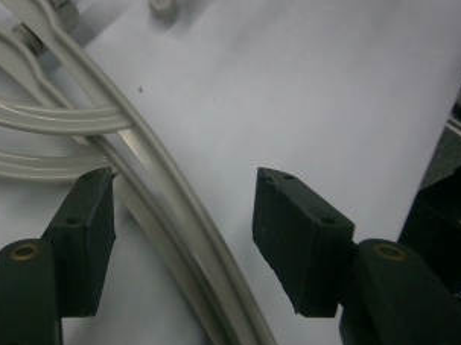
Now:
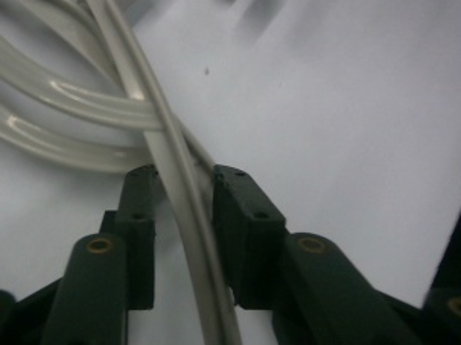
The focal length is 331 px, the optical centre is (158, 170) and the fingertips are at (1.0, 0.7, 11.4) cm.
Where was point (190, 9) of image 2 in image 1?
[125, 34]
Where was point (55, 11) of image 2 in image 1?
out of view
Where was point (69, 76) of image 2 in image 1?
[14, 97]
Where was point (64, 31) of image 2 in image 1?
[0, 58]
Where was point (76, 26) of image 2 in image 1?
[11, 53]
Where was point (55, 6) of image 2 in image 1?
out of view
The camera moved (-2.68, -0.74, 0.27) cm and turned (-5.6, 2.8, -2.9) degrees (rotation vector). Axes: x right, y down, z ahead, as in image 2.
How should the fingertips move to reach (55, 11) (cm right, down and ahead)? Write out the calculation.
Same point in image 1: out of view, so can't triangulate
Estimated depth: about 9.9 cm
Right of the camera = (x - centre x) * depth / focal length = (55 - 158) * 9.9 / 331 = -3.1 cm
Down from the camera = (y - centre y) * depth / focal length = (11 - 170) * 9.9 / 331 = -4.8 cm
From the fingertips = (right, down, depth) - fingertips = (-3.1, -4.8, 9.9) - (1.0, 0.7, 11.4) = (-4.1, -5.5, -1.5) cm
Between the fingers? no
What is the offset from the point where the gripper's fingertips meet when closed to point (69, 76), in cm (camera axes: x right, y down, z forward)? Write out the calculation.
Same point in image 1: (14, 97)
Lens distortion: small
Without the rotation = (14, 97) rotated by (5.6, -2.8, 2.9) degrees = (-5, 52)
Disparity in x = -5 - 69 = -74 px
Pixels from centre = -5 - 158 = -163 px
Depth = (focal length * move right - pixels from centre * move ahead) / disparity = (331 * (-2.68) - (-163) * 0.27) / (-74) = (-887.08 - (-44.01)) / (-74) = -843.07 / (-74) = 11.4 cm
Right of the camera = (x - centre x) * depth / focal length = (69 - 158) * 11.4 / 331 = -3.1 cm
Down from the camera = (y - centre y) * depth / focal length = (76 - 170) * 11.4 / 331 = -3.2 cm
From the fingertips = (right, down, depth) - fingertips = (-3.1, -3.2, 11.4) - (1.0, 0.7, 11.4) = (-4.1, -3.9, 0.0) cm
Between the fingers? no
